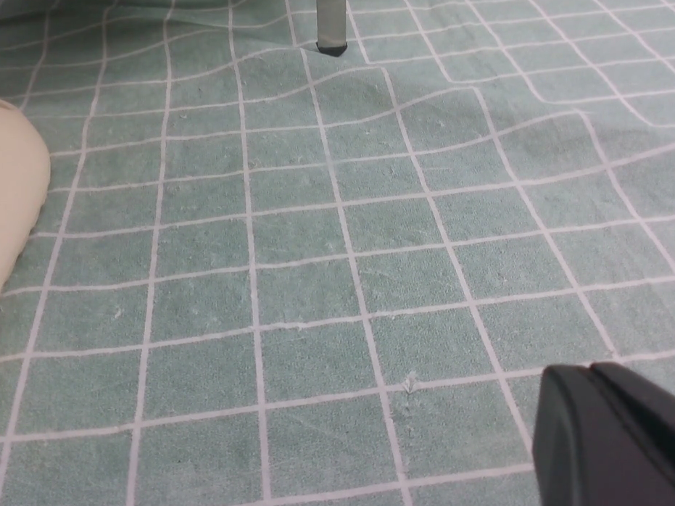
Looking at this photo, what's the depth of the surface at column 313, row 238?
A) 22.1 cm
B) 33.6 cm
B)
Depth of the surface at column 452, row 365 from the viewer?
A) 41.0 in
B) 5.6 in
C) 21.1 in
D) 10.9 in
D)
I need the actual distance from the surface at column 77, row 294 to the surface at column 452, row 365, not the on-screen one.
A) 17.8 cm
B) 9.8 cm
A)
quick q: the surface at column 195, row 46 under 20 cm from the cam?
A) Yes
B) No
B)
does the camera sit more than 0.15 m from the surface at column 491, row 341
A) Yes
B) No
A)
